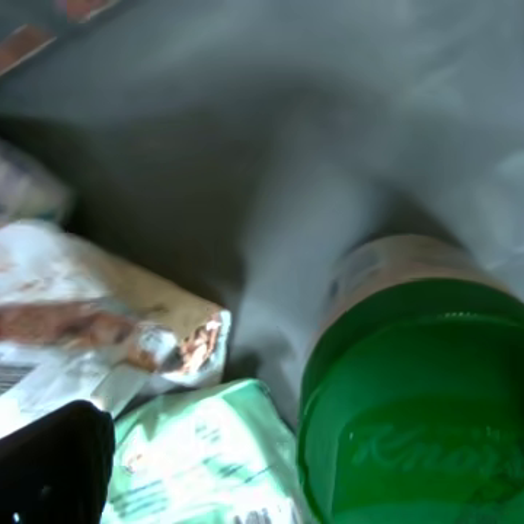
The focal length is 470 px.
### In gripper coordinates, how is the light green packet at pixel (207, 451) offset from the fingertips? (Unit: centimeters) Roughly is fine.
4 cm to the left, 7 cm down and 5 cm forward in the gripper frame.

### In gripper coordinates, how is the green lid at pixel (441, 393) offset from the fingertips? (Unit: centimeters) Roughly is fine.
2 cm to the right, 1 cm up and 0 cm back in the gripper frame.

